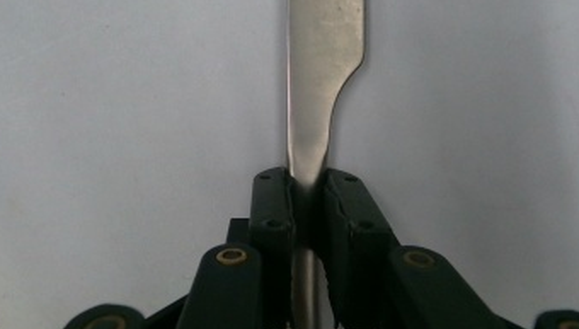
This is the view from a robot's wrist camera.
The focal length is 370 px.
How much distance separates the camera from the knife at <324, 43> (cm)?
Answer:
9 cm
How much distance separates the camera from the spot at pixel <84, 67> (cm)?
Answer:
10 cm
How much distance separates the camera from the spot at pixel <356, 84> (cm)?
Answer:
10 cm
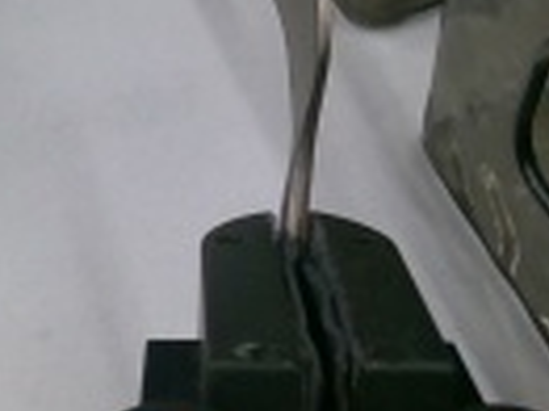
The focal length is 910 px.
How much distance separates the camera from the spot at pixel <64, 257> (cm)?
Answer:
19 cm
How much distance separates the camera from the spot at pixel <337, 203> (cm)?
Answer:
20 cm
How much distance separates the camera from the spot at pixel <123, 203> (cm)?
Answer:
20 cm
